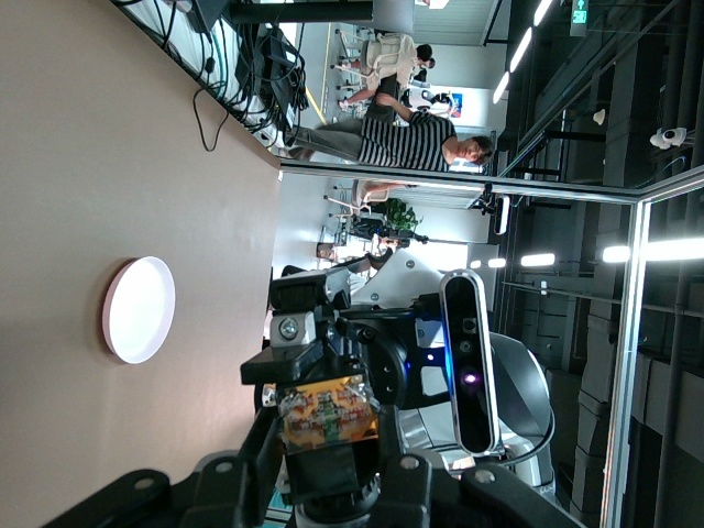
Along the viewing direction, how far away is the point at x=344, y=409?
Answer:
I'd estimate 14.6 centimetres.
What depth does the camera see the point at x=77, y=29 at?
Answer:
Looks like 55.7 centimetres.
From this vantage point, how far off is the point at x=219, y=265?
Answer:
103.5 centimetres or so.
What is the depth value of the point at x=147, y=371?
Answer:
It's 77.8 centimetres away.
camera to the point at x=234, y=506 distance pls
Answer:
Roughly 9.4 centimetres from the viewpoint.
Of the point at x=111, y=173 and the point at x=239, y=56, which lies nearer to the camera?
Answer:
The point at x=111, y=173, it seems.
Say how far the point at x=111, y=173 is from the point at x=234, y=506.
Answer:
Looks like 67.1 centimetres.
